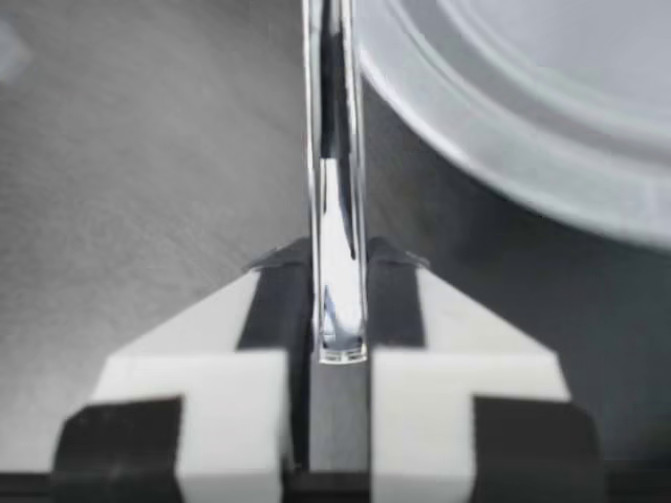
Query: How far away from the viewer does point [584, 402] sit? (in millimeters) Leave out the unit.
Result: 215
Query: what depth is point [180, 277] at
(in millimeters) Leave out the unit.
Result: 246
Query: Point [325, 464] and point [386, 135]: distance? (in millimeters) Leave out the unit.
Result: 126
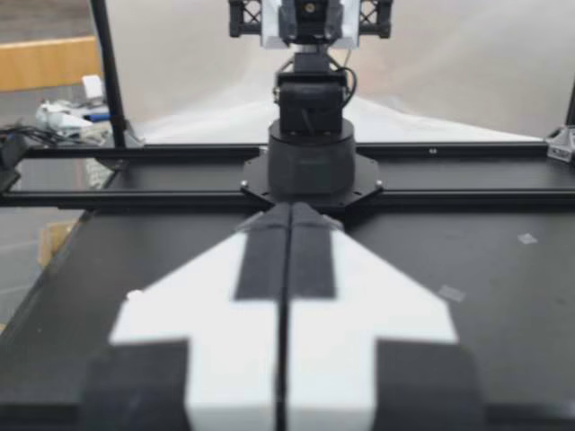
Query: How far away from the viewer does point [118, 256] sit? (in millimeters) Leave out the unit.
Result: 711
Query: what depth is point [457, 184] at
(in millimeters) Leave out the unit.
Result: 871
Query: Point [457, 184] and point [118, 256]: distance? (in millimeters) Leave out the unit.
Result: 506
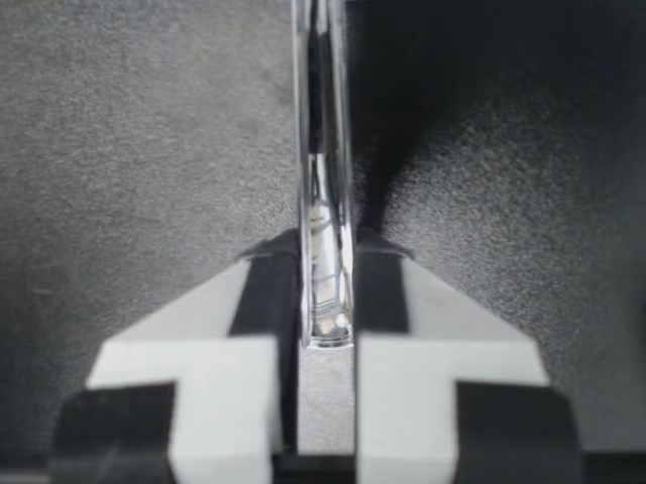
Query: How far away from the viewer does point [499, 96] sit? (in millimeters) Leave out the unit.
Result: 146
Query: what depth is point [543, 46] at
(in millimeters) Leave out the unit.
Result: 138
Query: Point [365, 134] and point [149, 184]: distance? (in millimeters) Leave out the unit.
Result: 65
